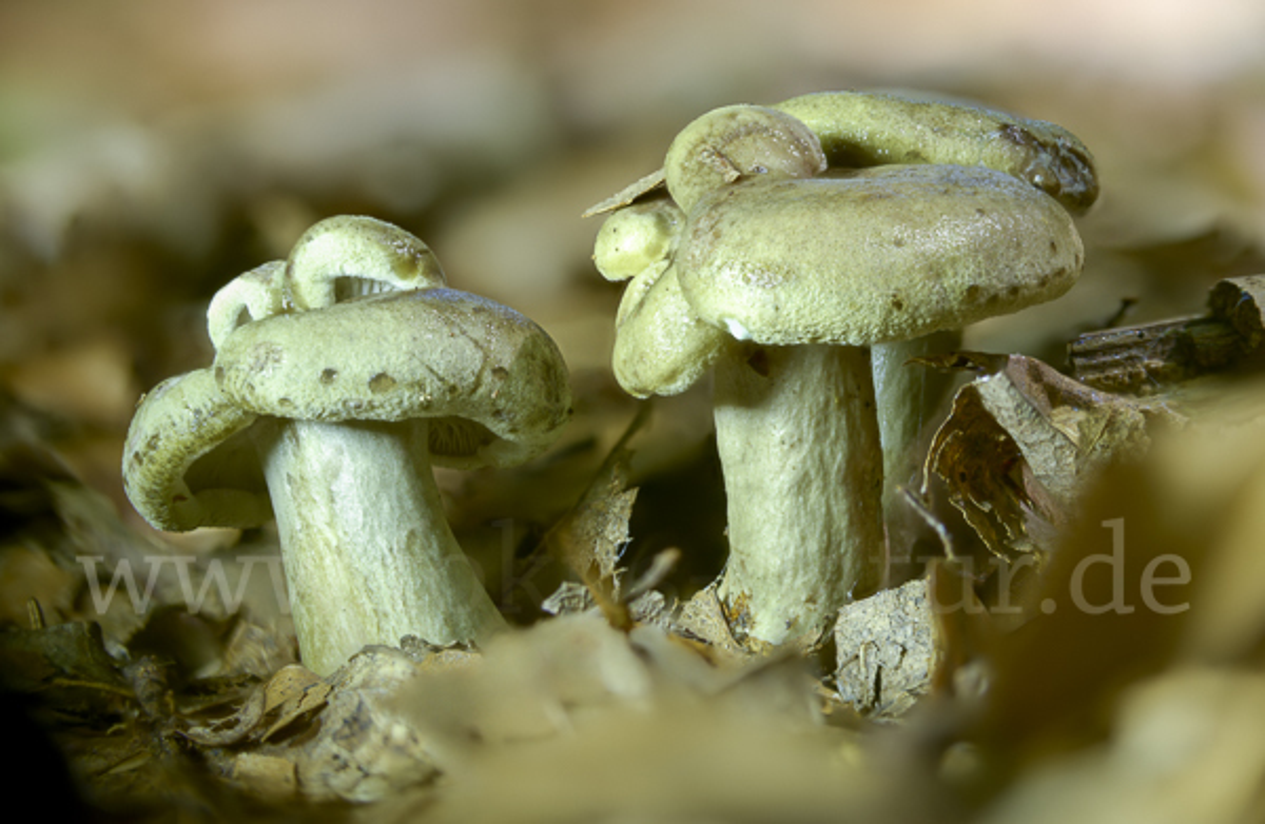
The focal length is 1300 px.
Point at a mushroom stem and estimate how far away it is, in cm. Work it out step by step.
Location: (800, 485)
Endpoints: (798, 641), (800, 346)
Apparent span = sqrt((800 - 798)**2 + (641 - 346)**2) = 295 px
Actual span ~ 4.7 cm
Distance = focal length * actual span / apparent span = 1300 * 4.7 / 295 = 20.7 cm
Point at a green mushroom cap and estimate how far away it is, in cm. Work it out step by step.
Location: (410, 374)
Endpoints: (220, 348), (570, 390)
Apparent span = sqrt((570 - 220)**2 + (390 - 348)**2) = 353 px
Actual span ~ 4.9 cm
Distance = focal length * actual span / apparent span = 1300 * 4.9 / 353 = 18.0 cm
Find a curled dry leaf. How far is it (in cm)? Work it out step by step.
Location: (1027, 445)
Endpoints: (924, 489), (1160, 405)
Apparent span = sqrt((1160 - 924)**2 + (489 - 405)**2) = 251 px
Actual span ~ 3.5 cm
Distance = focal length * actual span / apparent span = 1300 * 3.5 / 251 = 18.1 cm
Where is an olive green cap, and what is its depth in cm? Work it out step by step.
Location: (873, 253)
Endpoints: (675, 266), (1080, 241)
Apparent span = sqrt((1080 - 675)**2 + (266 - 241)**2) = 406 px
Actual span ~ 5.1 cm
Distance = focal length * actual span / apparent span = 1300 * 5.1 / 406 = 16.3 cm
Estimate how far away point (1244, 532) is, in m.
0.08
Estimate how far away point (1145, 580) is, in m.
0.09
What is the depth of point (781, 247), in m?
0.16
